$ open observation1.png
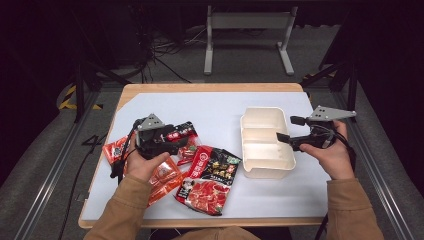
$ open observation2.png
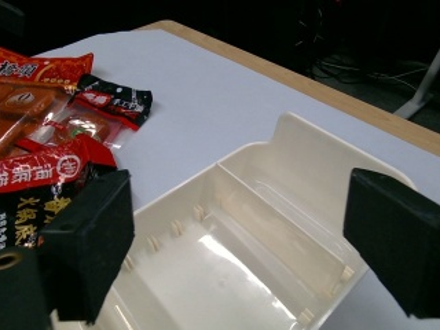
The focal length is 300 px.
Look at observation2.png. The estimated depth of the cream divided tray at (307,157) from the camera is 264 millimetres.
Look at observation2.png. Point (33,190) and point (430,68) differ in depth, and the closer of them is point (33,190).
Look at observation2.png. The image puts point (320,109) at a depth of 420 millimetres.
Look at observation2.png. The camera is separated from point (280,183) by 297 millimetres.
